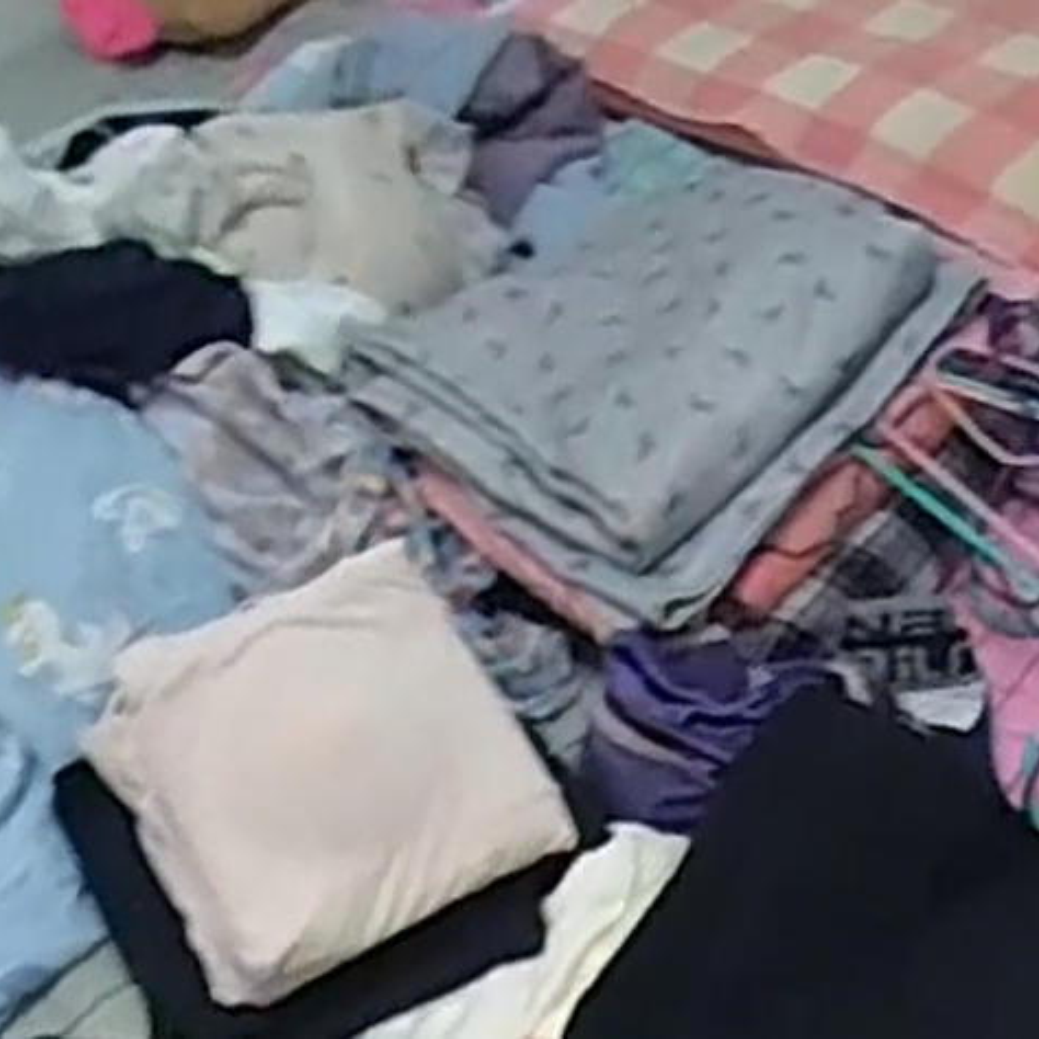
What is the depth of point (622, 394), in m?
0.86
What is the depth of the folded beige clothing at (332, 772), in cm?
73.0
